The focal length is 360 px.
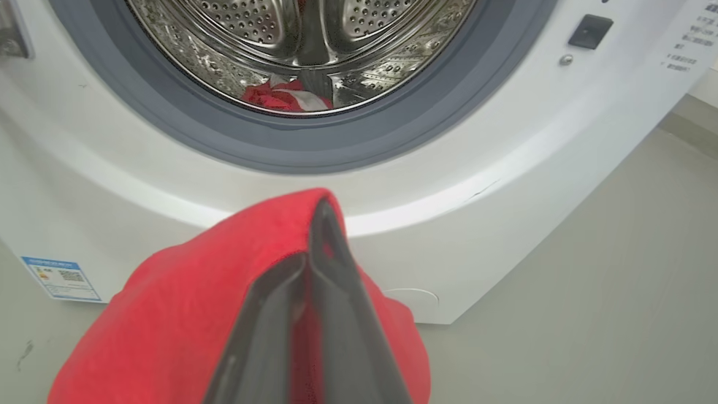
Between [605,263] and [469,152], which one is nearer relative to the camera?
[469,152]

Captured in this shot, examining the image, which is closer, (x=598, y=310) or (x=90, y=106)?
(x=90, y=106)

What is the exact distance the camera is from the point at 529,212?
1.294ft

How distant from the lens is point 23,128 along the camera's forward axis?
261 mm

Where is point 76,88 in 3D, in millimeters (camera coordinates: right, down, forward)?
(-228, -92, 260)

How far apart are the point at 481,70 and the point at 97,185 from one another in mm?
352

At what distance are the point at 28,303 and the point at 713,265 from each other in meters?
1.368

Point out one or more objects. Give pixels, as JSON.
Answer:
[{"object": "held red cloth", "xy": [178, 346]}]

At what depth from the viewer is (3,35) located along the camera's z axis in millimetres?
217

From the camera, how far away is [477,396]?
0.573 metres

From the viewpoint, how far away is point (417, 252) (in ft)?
1.424

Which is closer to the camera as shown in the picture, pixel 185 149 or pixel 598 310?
pixel 185 149

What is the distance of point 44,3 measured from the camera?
0.213m

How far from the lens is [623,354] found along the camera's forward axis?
0.680 metres

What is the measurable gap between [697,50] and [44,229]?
606 mm

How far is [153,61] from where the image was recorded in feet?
0.979

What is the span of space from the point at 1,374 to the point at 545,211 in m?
0.700

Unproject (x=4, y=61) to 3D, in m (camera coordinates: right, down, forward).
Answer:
(-0.269, -0.108, 0.234)
